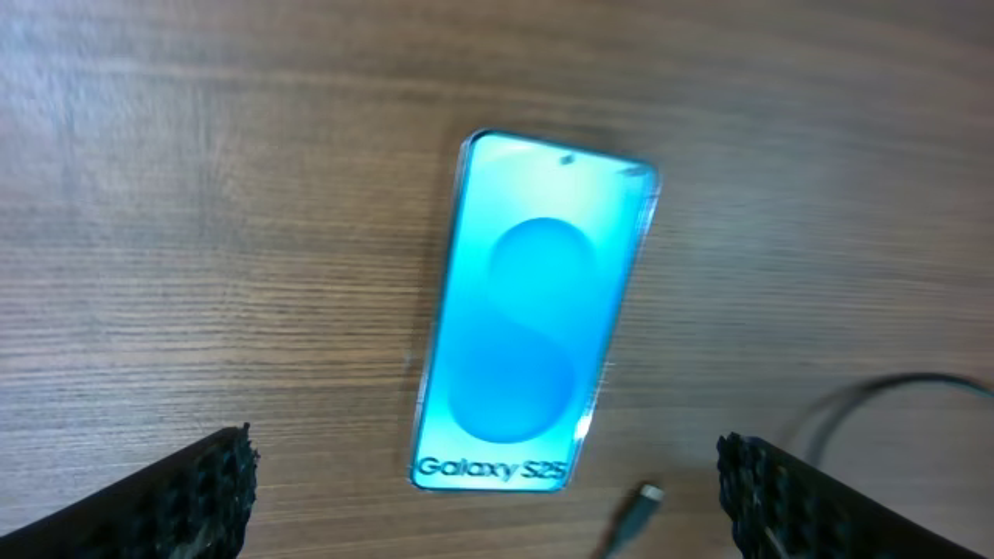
sideways move to the phone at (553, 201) ... right 20mm
jaw tips to the phone forward along the approach axis ... 101mm
the phone above/below tool axis (wrist cam) ... up 20mm
